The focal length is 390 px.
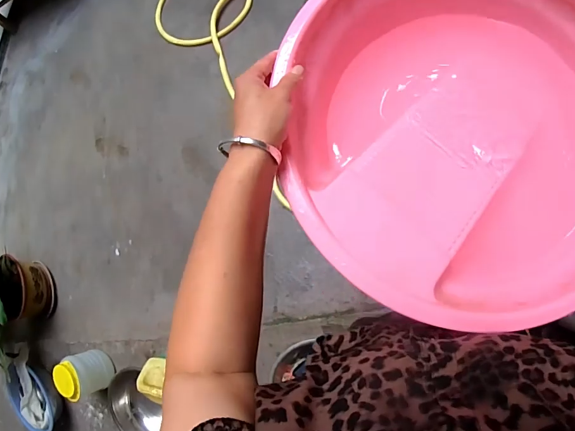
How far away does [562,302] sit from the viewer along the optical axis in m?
0.333

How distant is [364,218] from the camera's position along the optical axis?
396 mm

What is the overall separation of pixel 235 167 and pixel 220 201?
3.4 centimetres

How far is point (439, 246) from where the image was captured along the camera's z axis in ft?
1.301

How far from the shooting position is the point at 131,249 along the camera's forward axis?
5.669 ft

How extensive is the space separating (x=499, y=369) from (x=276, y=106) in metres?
0.301

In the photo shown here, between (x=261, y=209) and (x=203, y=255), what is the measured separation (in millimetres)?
70

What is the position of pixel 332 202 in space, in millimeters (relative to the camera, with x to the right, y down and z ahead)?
(47, -13, 398)

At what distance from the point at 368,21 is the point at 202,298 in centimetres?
39.9

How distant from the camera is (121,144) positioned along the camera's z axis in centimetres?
179.7

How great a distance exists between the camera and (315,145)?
1.484 ft

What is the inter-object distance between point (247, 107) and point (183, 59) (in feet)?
5.530

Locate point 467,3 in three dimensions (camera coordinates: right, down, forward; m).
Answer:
(0.241, -0.309, 0.455)

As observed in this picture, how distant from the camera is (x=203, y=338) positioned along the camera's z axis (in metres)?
0.333

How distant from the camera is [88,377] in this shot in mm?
1417

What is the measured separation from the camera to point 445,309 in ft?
1.186

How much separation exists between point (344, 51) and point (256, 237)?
0.926 feet

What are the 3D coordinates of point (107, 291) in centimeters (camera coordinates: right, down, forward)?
(-90.0, 35.8, 173.7)
